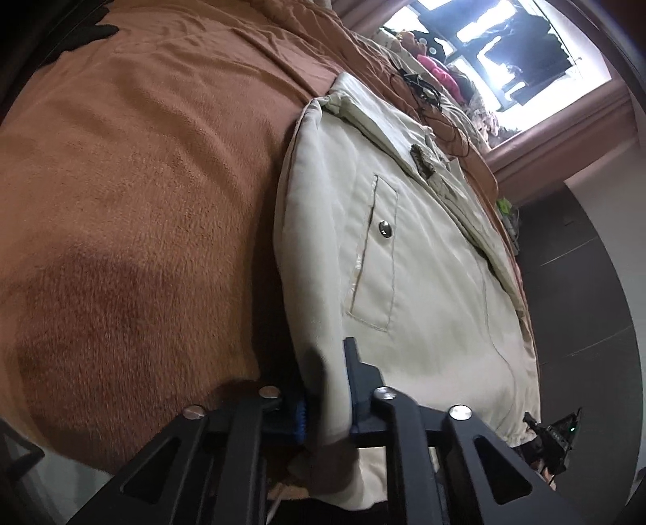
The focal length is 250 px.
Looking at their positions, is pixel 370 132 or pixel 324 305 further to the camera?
pixel 370 132

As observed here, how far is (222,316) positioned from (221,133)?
0.117 m

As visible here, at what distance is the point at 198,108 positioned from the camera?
125 millimetres

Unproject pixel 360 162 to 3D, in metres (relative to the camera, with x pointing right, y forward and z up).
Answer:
(0.036, 0.223, 0.116)

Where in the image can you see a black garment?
[87, 32]

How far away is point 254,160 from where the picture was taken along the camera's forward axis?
5.49 inches

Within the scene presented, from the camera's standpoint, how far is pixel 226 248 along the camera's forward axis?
10.7 cm

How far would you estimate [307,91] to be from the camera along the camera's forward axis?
26.0 centimetres

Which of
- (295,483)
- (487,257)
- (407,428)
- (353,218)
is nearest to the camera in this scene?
(407,428)

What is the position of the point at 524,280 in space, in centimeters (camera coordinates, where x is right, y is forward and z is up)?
(152.3, 143.3, 0.4)

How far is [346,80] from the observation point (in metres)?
0.354

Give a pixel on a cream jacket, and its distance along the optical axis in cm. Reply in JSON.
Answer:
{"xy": [424, 291], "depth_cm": 19.2}

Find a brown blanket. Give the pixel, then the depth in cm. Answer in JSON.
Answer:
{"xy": [133, 210], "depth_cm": 8.3}

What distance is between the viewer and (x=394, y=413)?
2.67 inches

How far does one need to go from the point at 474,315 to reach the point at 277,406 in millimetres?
274

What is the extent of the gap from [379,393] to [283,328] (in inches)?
2.27

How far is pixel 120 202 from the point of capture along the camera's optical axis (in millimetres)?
79

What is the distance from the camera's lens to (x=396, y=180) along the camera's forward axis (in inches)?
10.25

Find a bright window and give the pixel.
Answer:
[584, 81]

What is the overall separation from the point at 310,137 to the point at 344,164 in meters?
0.056

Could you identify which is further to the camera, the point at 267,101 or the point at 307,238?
the point at 267,101
